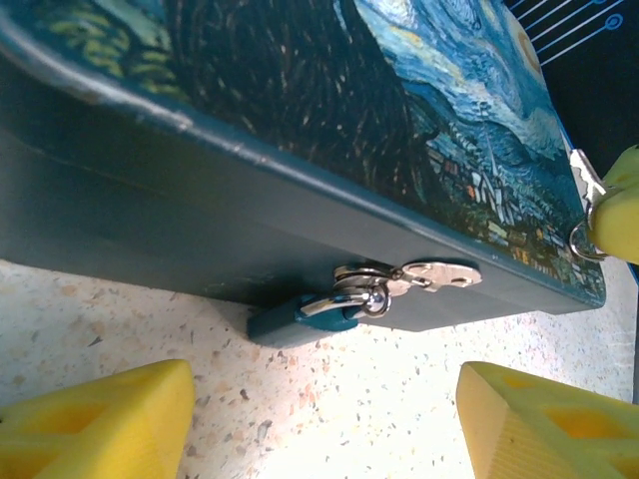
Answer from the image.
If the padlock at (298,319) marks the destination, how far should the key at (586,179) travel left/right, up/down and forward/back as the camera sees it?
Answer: Left: 0.085 m / down: 0.039 m / back: 0.010 m.
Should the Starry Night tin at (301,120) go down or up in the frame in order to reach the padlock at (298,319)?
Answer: Down.
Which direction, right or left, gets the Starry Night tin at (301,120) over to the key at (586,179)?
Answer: Right.
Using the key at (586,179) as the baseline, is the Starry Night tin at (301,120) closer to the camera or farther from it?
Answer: Closer.
